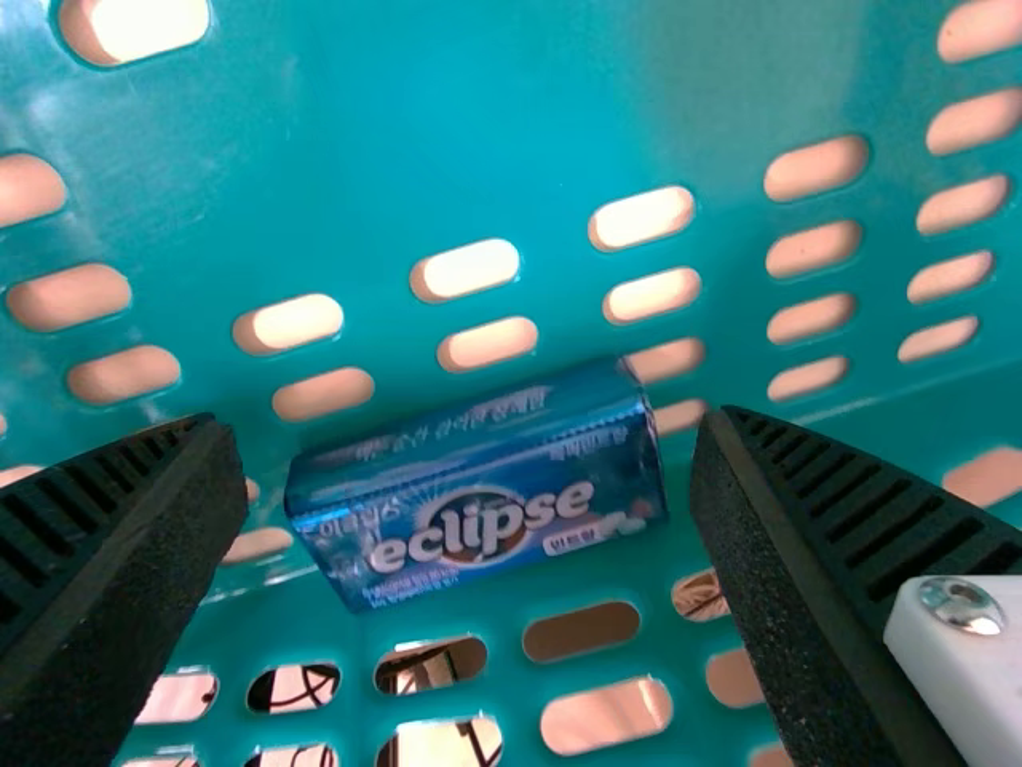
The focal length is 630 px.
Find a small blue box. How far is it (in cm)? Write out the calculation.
Location: (534, 472)
Opposite edges: (303, 541), (653, 435)
Size in the image = √((653 - 303)² + (541 - 435)²) = 366 px
Real size ≈ 7.6 cm
Depth = focal length · real size / size in the image = 630 · 7.6 / 366 = 13.1 cm
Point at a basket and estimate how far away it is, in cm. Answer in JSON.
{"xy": [754, 198], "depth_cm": 13.0}
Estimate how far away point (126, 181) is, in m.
0.106
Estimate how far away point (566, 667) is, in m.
0.128
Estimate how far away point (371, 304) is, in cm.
12.7
